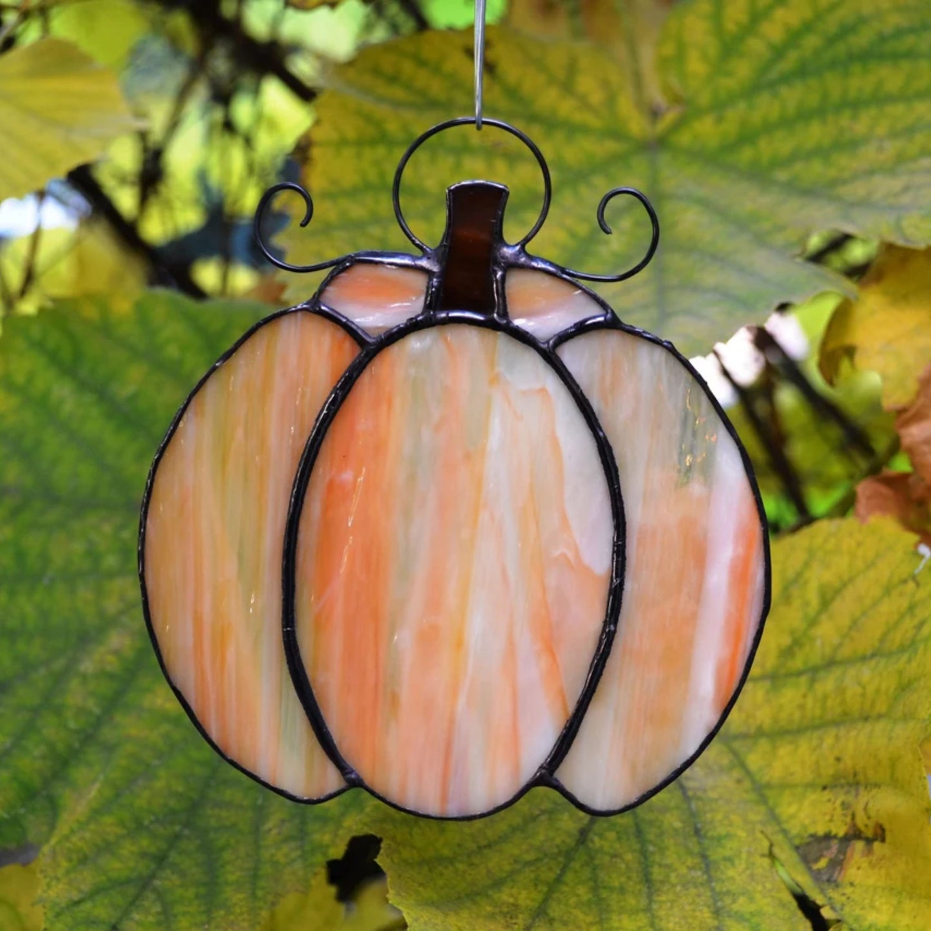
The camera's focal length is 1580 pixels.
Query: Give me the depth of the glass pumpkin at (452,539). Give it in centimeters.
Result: About 33 centimeters
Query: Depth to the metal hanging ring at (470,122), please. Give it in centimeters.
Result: About 32 centimeters
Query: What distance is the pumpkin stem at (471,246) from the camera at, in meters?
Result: About 0.33 meters
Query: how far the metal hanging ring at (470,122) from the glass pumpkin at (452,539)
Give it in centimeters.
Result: About 9 centimeters
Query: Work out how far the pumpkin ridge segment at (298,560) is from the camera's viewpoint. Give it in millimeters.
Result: About 330 millimeters
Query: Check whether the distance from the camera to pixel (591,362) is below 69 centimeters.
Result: Yes
